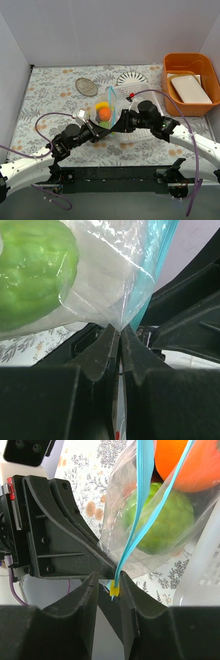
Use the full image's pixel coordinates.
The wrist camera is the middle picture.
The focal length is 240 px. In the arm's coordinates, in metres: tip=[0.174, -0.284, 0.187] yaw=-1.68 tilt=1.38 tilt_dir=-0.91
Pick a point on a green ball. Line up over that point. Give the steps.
Green ball: pixel (5, 265)
Spot straight below the gripper: (120, 326)
Gap right in the picture ≈ -0.071 m
Gap up in the picture ≈ 0.038 m
Picture right, in the arm's axes = (cos(yaw), sin(yaw)) = (cos(-1.68), sin(-1.68)) = (-0.109, -0.994)
Picture up, in the arm's axes = (-sin(yaw), cos(yaw)) = (0.994, -0.109)
Move = gap right · picture right + gap up · picture up = -0.071 · (-0.109, -0.994) + 0.038 · (0.994, -0.109) = (0.046, 0.066) m
Target = tip + move = (0.174, -0.284) + (0.046, 0.066) = (0.220, -0.218) m
Distance to move = √(0.046² + 0.066²) = 0.080 m
Lined up to begin with (within 0.02 m)? 0.080 ≥ 0.02, so no
